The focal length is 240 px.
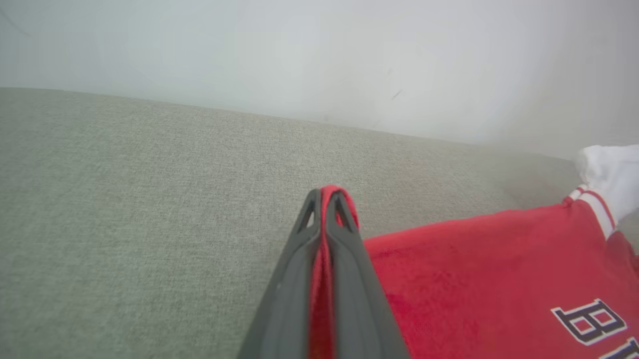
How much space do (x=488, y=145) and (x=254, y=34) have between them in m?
0.54

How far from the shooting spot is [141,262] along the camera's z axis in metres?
0.13

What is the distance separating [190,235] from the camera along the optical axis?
0.474 feet

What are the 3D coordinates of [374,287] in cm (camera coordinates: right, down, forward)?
(1.5, 2.6, 6.4)

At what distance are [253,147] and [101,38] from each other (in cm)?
31.1

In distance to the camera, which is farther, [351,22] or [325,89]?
[325,89]

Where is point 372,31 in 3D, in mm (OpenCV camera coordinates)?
(80, -246, 360)

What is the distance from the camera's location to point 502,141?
21.56 inches

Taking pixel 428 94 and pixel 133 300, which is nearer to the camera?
pixel 133 300

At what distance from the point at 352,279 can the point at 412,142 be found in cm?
30.9

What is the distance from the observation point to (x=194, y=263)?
134 millimetres

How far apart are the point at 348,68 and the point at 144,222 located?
369mm

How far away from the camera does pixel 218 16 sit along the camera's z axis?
32.0 cm

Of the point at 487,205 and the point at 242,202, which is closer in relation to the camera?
the point at 242,202

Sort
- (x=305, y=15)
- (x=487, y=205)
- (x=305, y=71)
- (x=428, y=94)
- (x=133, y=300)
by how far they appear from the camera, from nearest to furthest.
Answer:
(x=133, y=300)
(x=487, y=205)
(x=305, y=15)
(x=305, y=71)
(x=428, y=94)

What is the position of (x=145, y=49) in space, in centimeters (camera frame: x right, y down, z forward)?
(-25.2, -20.5, 33.2)

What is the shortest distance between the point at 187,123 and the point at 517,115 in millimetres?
627

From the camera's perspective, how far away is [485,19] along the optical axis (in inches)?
14.42

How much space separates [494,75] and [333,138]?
37.9 cm

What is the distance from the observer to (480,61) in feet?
1.35

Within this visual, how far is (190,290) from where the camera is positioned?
124mm

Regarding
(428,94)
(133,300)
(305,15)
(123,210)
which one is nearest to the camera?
(133,300)

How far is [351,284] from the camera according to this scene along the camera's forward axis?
0.07 metres
